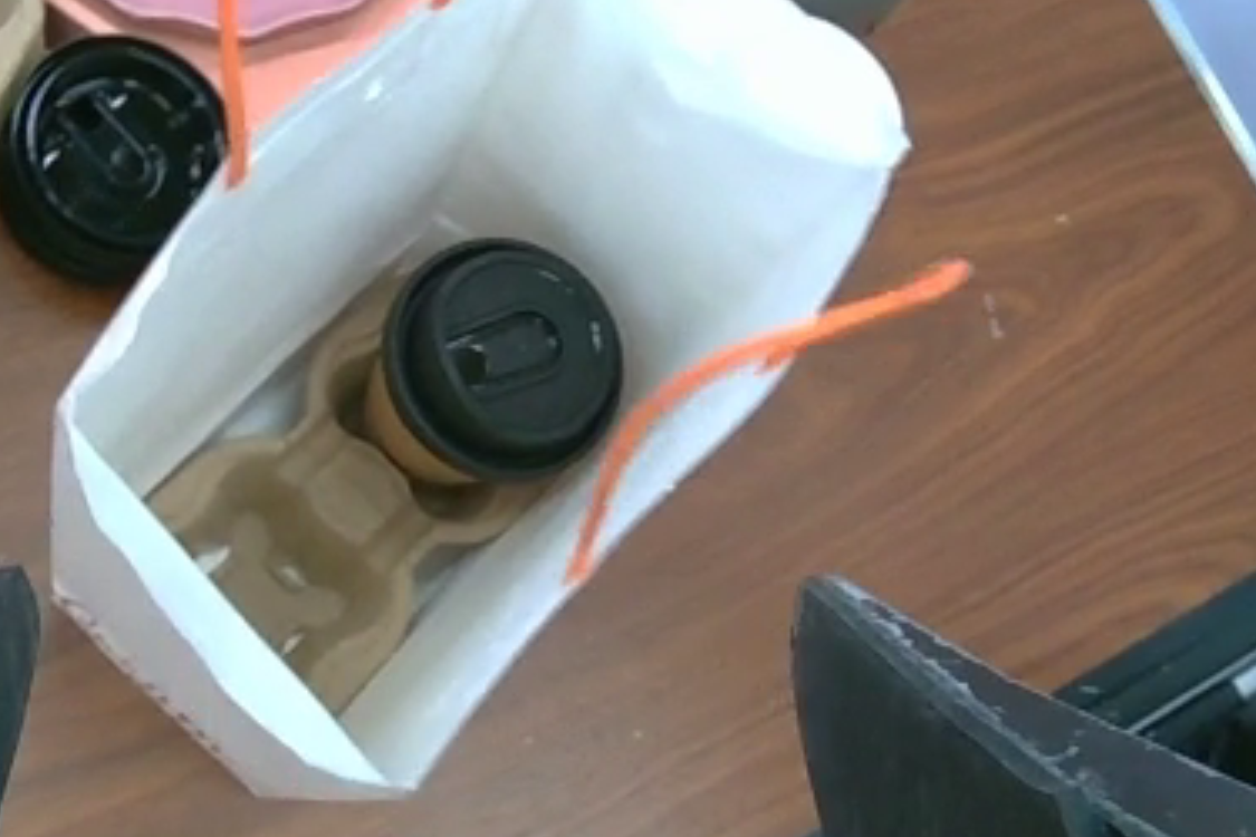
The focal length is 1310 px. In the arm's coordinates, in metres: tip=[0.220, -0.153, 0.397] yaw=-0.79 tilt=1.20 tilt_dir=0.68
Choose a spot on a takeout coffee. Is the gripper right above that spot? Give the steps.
Takeout coffee: pixel (500, 363)
Spot straight below the gripper: (187, 776)
Error right in the picture ≈ 0.088 m
Error up in the picture ≈ 0.132 m
Picture right, in the arm's axes = (cos(yaw), sin(yaw)) = (cos(-0.79), sin(-0.79)) = (0.704, -0.710)
Picture up, in the arm's axes = (-sin(yaw), cos(yaw)) = (0.710, 0.704)
Move = error right · picture right + error up · picture up = 0.088 · (0.704, -0.710) + 0.132 · (0.710, 0.704) = (0.156, 0.030) m
Target = tip + move = (0.220, -0.153) + (0.156, 0.030) = (0.376, -0.123) m
Length of the move = √(0.156² + 0.030²) = 0.159 m
Lined up (within 0.02 m)? 0.159 ≥ 0.02, so no
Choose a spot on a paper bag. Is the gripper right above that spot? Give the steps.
Paper bag: pixel (694, 122)
Spot straight below the gripper: (187, 776)
Error right in the picture ≈ 0.119 m
Error up in the picture ≈ 0.176 m
Picture right, in the arm's axes = (cos(yaw), sin(yaw)) = (cos(-0.79), sin(-0.79)) = (0.704, -0.710)
Picture up, in the arm's axes = (-sin(yaw), cos(yaw)) = (0.710, 0.704)
Move = error right · picture right + error up · picture up = 0.119 · (0.704, -0.710) + 0.176 · (0.710, 0.704) = (0.209, 0.039) m
Target = tip + move = (0.220, -0.153) + (0.209, 0.039) = (0.429, -0.114) m
Length of the move = √(0.209² + 0.039²) = 0.213 m
Lined up (within 0.02 m)? 0.213 ≥ 0.02, so no
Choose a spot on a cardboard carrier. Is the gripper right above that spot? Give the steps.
Cardboard carrier: pixel (266, 547)
Spot straight below the gripper: (187, 776)
Error right in the picture ≈ 0.024 m
Error up in the picture ≈ 0.090 m
Picture right, in the arm's axes = (cos(yaw), sin(yaw)) = (cos(-0.79), sin(-0.79)) = (0.704, -0.710)
Picture up, in the arm's axes = (-sin(yaw), cos(yaw)) = (0.710, 0.704)
Move = error right · picture right + error up · picture up = 0.024 · (0.704, -0.710) + 0.090 · (0.710, 0.704) = (0.081, 0.046) m
Target = tip + move = (0.220, -0.153) + (0.081, 0.046) = (0.301, -0.107) m
Length of the move = √(0.081² + 0.046²) = 0.093 m
Lined up (within 0.02 m)? 0.093 ≥ 0.02, so no
